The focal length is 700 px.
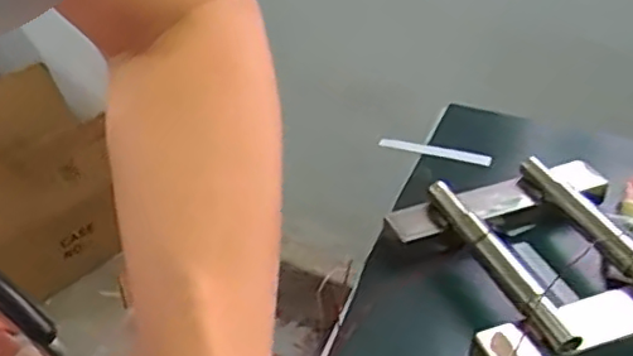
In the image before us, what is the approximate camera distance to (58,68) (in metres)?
1.566

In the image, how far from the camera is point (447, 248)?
61.2cm

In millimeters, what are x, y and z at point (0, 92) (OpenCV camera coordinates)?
(-767, -207, 1632)

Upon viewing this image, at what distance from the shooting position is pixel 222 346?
22.2cm

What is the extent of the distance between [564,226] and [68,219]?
1.125 meters

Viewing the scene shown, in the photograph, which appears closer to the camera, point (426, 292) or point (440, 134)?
point (426, 292)

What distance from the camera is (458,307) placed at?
56.6cm

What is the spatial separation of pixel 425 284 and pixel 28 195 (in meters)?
1.164

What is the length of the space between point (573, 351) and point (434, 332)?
0.094 metres

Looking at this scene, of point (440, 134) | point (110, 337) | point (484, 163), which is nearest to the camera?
point (484, 163)

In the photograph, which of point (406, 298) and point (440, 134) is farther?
point (440, 134)

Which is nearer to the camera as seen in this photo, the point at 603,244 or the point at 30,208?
the point at 603,244

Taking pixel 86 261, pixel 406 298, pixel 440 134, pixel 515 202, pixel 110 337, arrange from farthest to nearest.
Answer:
pixel 86 261
pixel 110 337
pixel 440 134
pixel 515 202
pixel 406 298

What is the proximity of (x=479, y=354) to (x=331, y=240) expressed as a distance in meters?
0.722

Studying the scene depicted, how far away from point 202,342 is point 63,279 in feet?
4.400

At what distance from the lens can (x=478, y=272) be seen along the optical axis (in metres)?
0.602

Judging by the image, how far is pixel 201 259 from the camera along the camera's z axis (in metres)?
0.233

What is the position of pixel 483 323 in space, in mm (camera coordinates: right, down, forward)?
(122, 108, 542)

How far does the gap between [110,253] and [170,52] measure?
1281 mm

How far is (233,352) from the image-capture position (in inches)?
8.79

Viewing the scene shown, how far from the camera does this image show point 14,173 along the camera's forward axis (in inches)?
59.59

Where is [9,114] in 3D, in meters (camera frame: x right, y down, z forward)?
(-0.735, -0.153, 1.612)

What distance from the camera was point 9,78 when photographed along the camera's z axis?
5.371 ft
